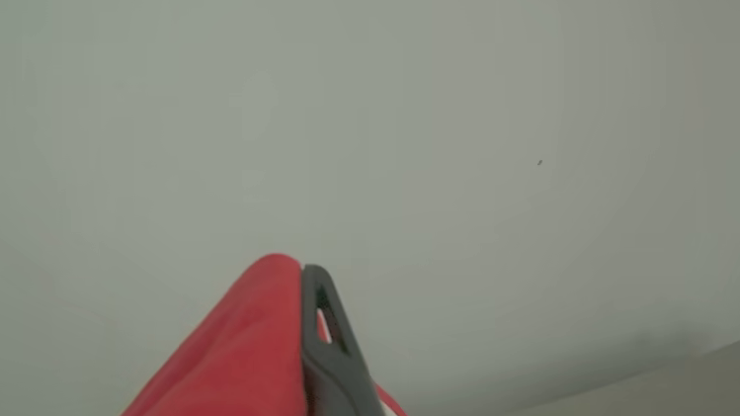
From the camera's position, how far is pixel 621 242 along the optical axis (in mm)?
528

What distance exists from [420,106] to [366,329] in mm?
194

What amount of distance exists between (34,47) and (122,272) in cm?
14.7

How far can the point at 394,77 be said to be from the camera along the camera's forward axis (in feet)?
1.167

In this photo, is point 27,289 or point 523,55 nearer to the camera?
point 27,289

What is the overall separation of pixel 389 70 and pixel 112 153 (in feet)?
0.640

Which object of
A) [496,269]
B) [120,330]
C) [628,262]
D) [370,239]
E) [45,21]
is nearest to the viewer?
[45,21]

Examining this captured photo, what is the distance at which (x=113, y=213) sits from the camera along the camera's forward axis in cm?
29.7

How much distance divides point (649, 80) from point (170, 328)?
0.456 meters

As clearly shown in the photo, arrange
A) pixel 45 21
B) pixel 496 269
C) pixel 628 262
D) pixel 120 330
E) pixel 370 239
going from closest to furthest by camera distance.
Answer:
pixel 45 21 → pixel 120 330 → pixel 370 239 → pixel 496 269 → pixel 628 262

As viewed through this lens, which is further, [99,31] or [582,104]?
[582,104]

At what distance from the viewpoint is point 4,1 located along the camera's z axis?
0.779 feet

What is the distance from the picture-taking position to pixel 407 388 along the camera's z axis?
47.3cm

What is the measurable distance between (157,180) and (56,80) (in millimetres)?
81

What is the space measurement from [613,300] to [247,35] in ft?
1.563

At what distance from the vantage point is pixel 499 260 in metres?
0.464

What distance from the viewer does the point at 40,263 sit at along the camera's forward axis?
28.4 cm

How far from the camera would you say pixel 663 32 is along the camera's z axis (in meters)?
0.449

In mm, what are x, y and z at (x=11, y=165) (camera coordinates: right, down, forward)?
(-211, -26, 260)

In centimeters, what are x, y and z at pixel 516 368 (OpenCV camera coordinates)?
(15.5, 17.3, 52.9)

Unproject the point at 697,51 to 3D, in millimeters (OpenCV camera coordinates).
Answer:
(289, -138, 475)

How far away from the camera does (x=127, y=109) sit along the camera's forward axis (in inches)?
11.12

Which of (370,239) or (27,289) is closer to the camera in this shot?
(27,289)
